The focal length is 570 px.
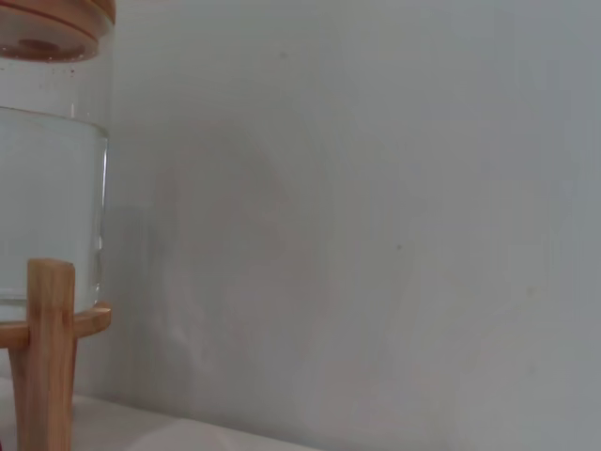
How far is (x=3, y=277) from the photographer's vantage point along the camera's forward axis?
349 mm

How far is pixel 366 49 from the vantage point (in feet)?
1.412

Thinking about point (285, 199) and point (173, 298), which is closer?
point (285, 199)

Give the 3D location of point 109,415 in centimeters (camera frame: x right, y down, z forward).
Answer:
(-17.1, 16.3, 49.8)

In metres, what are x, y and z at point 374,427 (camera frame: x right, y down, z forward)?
(0.051, 0.152, 0.436)

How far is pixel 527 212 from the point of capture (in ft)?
1.273

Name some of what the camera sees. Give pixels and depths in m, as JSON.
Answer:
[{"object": "jug", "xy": [47, 197], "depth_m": 0.358}, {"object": "stand leg", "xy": [50, 361], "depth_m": 0.334}]

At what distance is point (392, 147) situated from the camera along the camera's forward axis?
1.390 ft

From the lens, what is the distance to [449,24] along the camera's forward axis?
0.406 meters

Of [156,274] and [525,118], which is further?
[156,274]

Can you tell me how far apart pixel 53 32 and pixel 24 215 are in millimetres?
118

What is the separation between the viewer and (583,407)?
1.238ft

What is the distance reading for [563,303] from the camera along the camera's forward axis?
14.99 inches

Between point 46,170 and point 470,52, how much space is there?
0.293 m

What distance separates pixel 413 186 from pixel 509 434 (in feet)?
0.607

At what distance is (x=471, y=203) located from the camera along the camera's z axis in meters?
0.403

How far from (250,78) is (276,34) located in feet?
0.134

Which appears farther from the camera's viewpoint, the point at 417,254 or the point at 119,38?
the point at 119,38
